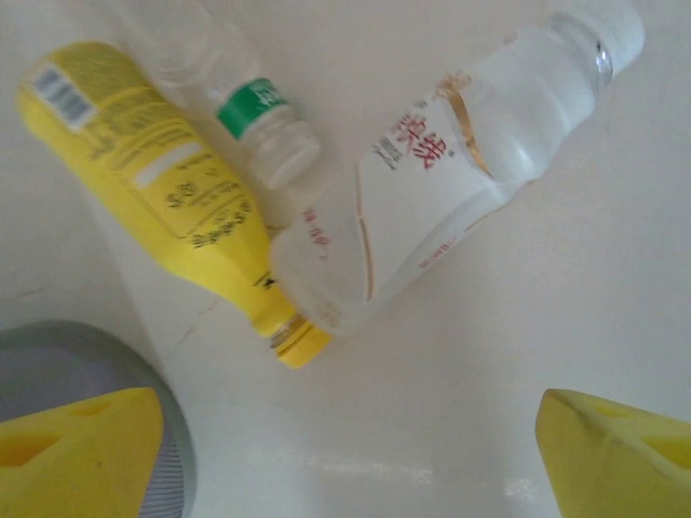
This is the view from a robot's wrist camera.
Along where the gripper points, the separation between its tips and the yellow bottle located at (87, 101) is 6.0 inches.
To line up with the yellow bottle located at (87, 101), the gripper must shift left.
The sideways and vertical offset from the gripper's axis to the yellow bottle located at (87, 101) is 5.1 inches to the left and 1.9 inches up.
